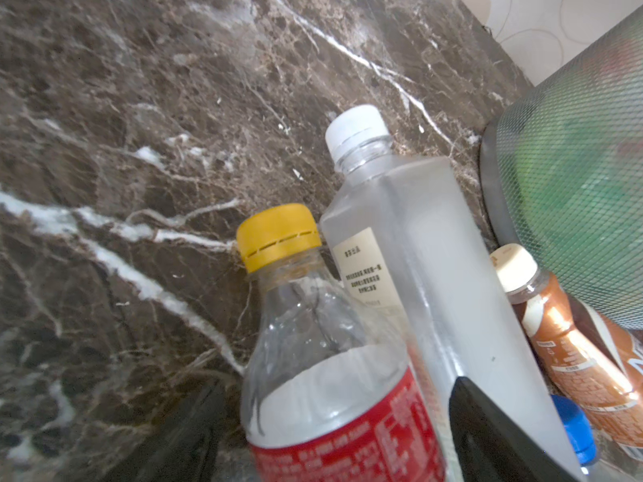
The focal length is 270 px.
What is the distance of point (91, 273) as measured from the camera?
0.341ft

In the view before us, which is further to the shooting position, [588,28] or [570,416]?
[588,28]

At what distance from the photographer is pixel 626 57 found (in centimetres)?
15.0

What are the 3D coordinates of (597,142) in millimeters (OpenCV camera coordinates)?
(169, -56, 156)

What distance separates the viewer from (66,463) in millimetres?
89

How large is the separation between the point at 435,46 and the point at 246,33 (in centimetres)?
19.0

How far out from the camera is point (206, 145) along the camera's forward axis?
0.134 metres

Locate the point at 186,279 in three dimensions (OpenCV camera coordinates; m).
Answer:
(-0.056, 0.015, 0.116)

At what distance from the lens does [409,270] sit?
0.335 ft

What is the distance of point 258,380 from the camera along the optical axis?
0.269 ft

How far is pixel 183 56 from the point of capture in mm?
141

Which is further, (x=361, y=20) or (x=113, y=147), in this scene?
(x=361, y=20)

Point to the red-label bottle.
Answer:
(329, 376)

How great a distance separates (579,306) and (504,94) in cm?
23.6

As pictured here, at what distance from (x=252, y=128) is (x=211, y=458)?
0.135 metres

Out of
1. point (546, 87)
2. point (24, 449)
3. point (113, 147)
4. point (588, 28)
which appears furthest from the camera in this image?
point (588, 28)

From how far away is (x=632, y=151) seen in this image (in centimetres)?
14.2

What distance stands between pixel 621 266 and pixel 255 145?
232 millimetres
